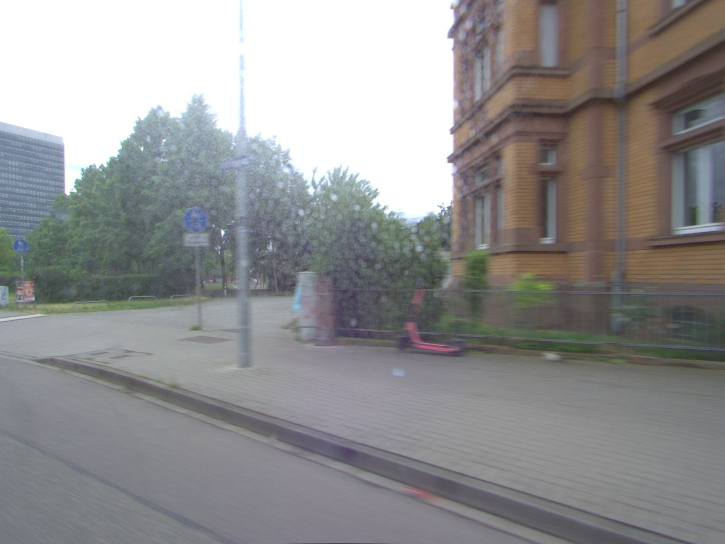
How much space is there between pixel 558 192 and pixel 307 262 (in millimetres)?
21765

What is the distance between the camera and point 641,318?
6766mm

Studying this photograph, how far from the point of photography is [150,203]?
30212mm

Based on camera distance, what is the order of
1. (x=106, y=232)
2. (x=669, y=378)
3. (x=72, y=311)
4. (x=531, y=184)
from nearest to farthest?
(x=669, y=378)
(x=531, y=184)
(x=72, y=311)
(x=106, y=232)

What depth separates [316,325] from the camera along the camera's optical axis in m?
8.91

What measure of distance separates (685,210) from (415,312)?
524cm

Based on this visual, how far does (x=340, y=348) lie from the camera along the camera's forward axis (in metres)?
8.21

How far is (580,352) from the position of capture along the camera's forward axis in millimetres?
6981

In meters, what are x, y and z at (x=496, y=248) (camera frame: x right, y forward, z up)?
(3.16, 10.72, 0.53)

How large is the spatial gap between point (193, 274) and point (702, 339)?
26.9m

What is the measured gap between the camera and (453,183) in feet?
45.6

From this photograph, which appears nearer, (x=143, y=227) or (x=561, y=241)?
(x=561, y=241)

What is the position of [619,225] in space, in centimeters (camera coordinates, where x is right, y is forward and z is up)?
(515, 926, 89)

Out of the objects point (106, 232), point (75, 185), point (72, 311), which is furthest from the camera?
point (75, 185)

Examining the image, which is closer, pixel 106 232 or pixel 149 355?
pixel 149 355

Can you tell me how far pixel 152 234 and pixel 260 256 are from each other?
13.6 m

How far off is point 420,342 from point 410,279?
1.55 meters

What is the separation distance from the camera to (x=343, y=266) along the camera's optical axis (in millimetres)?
8267

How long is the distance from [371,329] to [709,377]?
5251 millimetres

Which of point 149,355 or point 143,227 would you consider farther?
point 143,227

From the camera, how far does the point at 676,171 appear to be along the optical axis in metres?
8.30

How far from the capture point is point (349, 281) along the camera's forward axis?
8397 millimetres

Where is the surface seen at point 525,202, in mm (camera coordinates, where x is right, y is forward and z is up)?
(3531, 9929, 1453)
